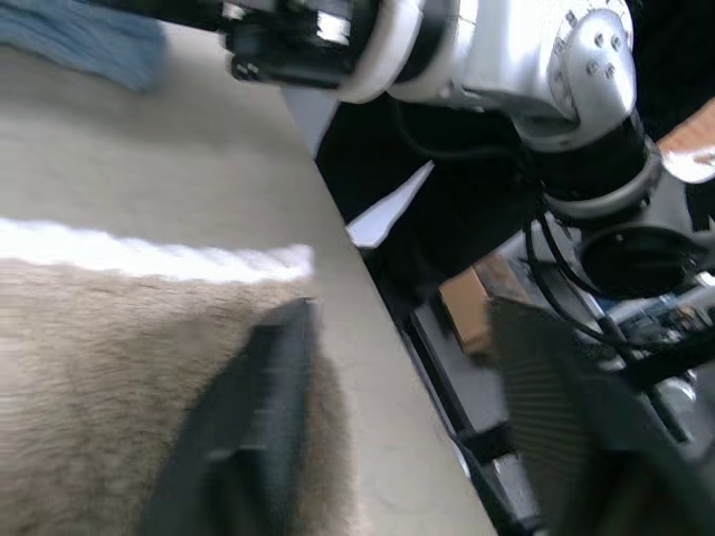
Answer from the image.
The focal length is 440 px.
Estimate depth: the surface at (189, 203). About 17.7 cm from the camera.
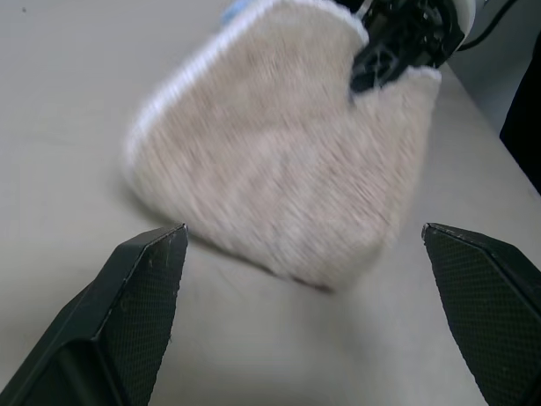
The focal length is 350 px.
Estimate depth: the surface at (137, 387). About 6.7 cm from the camera.
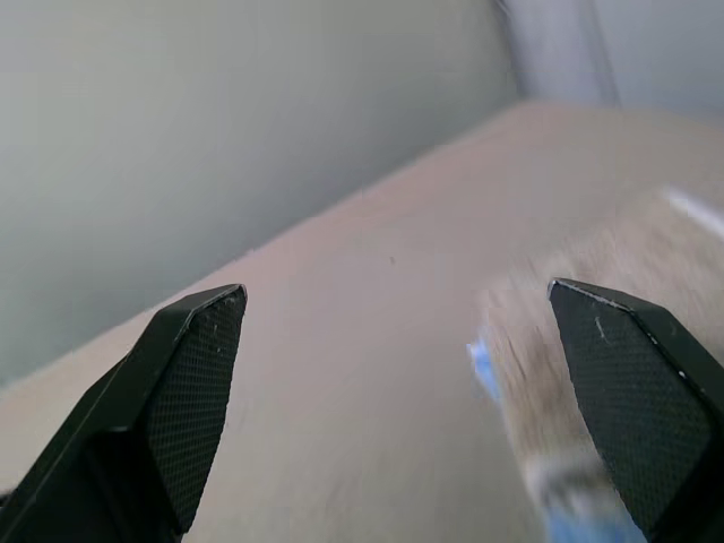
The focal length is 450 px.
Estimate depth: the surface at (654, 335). About 7.0 cm from the camera.
